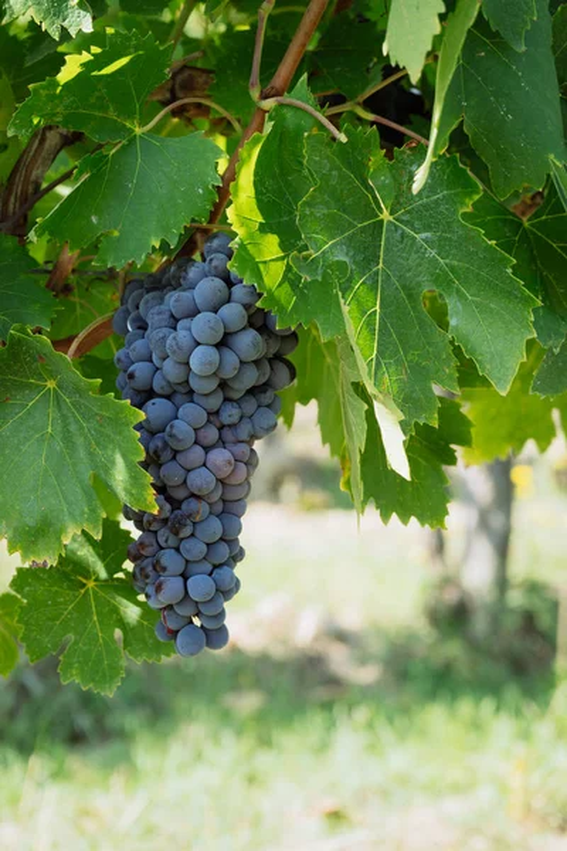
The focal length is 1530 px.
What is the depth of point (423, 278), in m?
0.732
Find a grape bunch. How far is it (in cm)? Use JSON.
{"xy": [199, 433], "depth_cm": 78.1}
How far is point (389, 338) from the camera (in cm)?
72.7
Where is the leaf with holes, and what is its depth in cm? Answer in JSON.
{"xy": [407, 267], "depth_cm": 73.7}
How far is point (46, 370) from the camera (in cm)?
77.7
